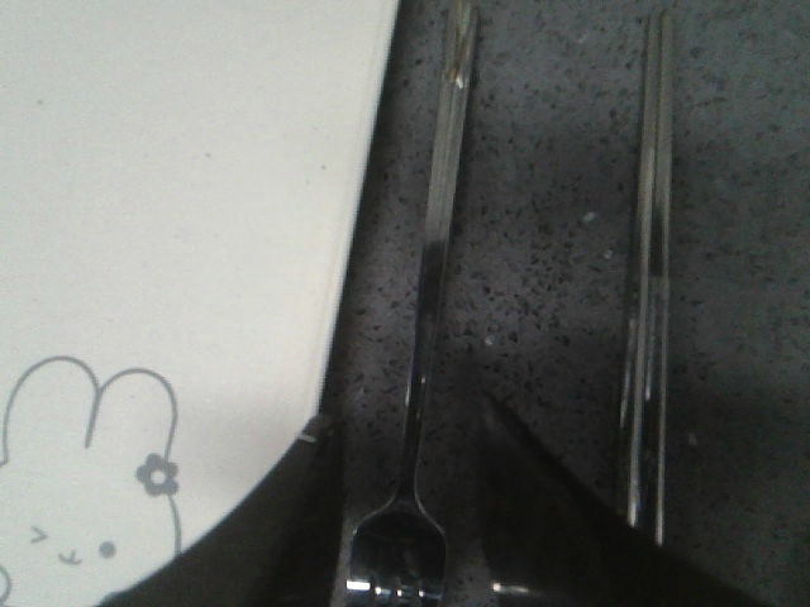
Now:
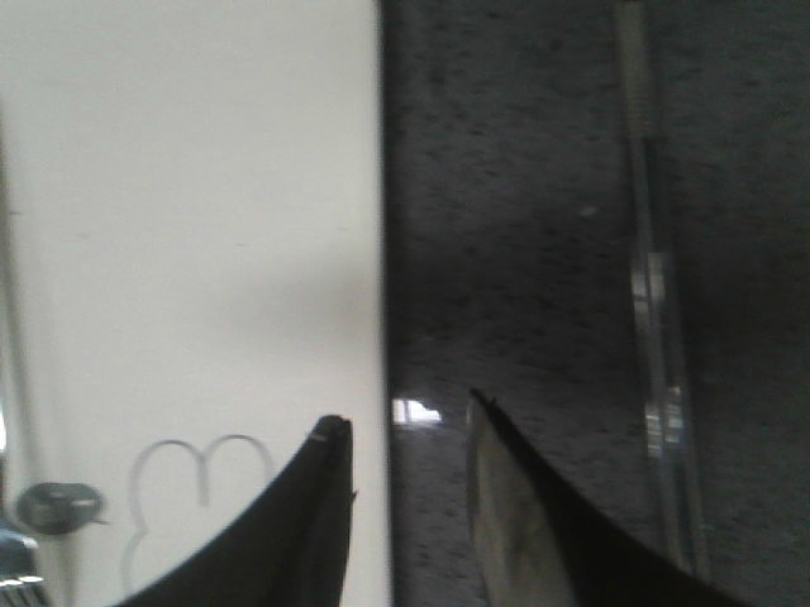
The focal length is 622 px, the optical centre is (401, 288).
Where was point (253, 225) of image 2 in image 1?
[232, 144]
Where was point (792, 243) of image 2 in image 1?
[799, 305]
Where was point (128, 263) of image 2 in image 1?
[83, 151]
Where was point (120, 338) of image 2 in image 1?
[48, 229]
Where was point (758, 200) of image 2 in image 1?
[772, 251]
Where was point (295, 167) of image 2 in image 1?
[294, 95]
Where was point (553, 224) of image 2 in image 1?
[552, 223]
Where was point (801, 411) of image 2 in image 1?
[777, 493]
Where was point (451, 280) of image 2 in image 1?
[429, 255]
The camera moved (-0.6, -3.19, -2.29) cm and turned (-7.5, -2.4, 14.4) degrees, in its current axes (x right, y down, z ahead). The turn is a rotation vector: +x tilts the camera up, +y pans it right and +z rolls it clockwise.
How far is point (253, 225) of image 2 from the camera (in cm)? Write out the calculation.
Match in image 1: (232, 144)
Lens distortion: small
Corrected for the turn = (232, 144) rotated by (7.5, 2.4, -14.4) degrees = (213, 103)
Parallax in y = 103 − 225 = -122 px
Pixels from centre = 103 − 288 = -185 px
Depth = (focal length × move down − pixels from centre × move ahead) / parallax = (622 × (-3.19) − (-185) × (-2.29)) / (-122) = (-1984.18 − 423.65) / (-122) = -2407.83 / (-122) = 19.7 cm
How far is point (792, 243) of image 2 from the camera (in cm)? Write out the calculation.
Match in image 1: (799, 305)
Lens distortion: small
Corrected for the turn = (799, 305) rotated by (7.5, 2.4, -14.4) degrees = (824, 116)
Parallax in y = 116 − 243 = -127 px
Pixels from centre = 116 − 288 = -172 px
Depth = (focal length × move down − pixels from centre × move ahead) / parallax = (622 × (-3.19) − (-172) × (-2.29)) / (-127) = (-1984.18 − 393.88) / (-127) = -2378.06 / (-127) = 18.7 cm
